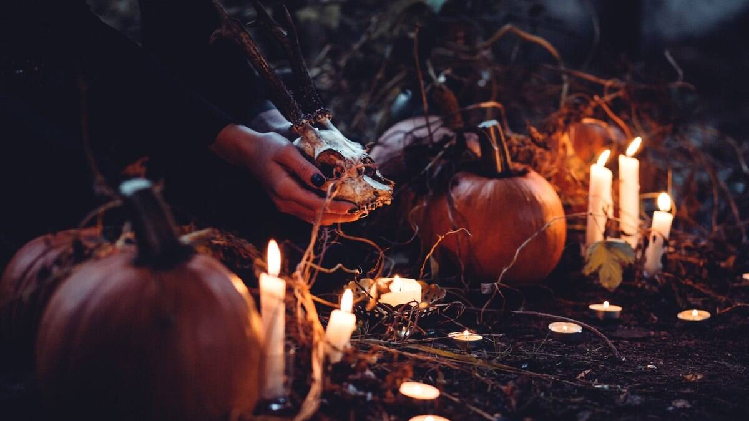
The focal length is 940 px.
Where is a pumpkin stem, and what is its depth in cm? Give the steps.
Pixel: (153, 226)
Edges: (132, 179), (171, 265)
Apparent span = √((171 - 132)² + (265 - 179)²) = 94 px
True span ≈ 8.9 cm
Distance = focal length · true span / apparent span = 940 · 8.9 / 94 = 89.0 cm
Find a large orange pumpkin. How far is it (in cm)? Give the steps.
Pixel: (495, 219)
Edges: (435, 193), (560, 252)
Apparent span = √((560 - 435)² + (252 - 193)²) = 138 px
True span ≈ 21.4 cm
Distance = focal length · true span / apparent span = 940 · 21.4 / 138 = 145.8 cm
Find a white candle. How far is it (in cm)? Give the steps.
Pixel: (273, 324)
Edges: (272, 239), (273, 397)
Apparent span = √((273 - 272)² + (397 - 239)²) = 158 px
True span ≈ 15.9 cm
Distance = focal length · true span / apparent span = 940 · 15.9 / 158 = 94.6 cm
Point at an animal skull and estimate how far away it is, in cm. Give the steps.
Pixel: (344, 166)
Edges: (303, 124), (389, 204)
Apparent span = √((389 - 303)² + (204 - 124)²) = 117 px
True span ≈ 14.7 cm
Distance = focal length · true span / apparent span = 940 · 14.7 / 117 = 118.1 cm
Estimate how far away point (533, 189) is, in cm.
148.5
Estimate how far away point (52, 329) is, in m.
0.879
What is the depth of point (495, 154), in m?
1.484
